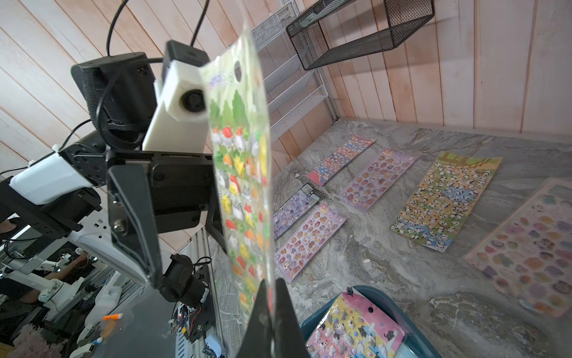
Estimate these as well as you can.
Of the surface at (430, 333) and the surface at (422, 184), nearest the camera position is the surface at (430, 333).
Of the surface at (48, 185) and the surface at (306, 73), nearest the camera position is the surface at (48, 185).
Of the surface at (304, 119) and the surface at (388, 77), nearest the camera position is the surface at (388, 77).
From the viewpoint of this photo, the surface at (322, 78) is 78.5 cm away.
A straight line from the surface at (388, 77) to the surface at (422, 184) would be 33.8 cm long.
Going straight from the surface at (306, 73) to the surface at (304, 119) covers 15.9 cm.
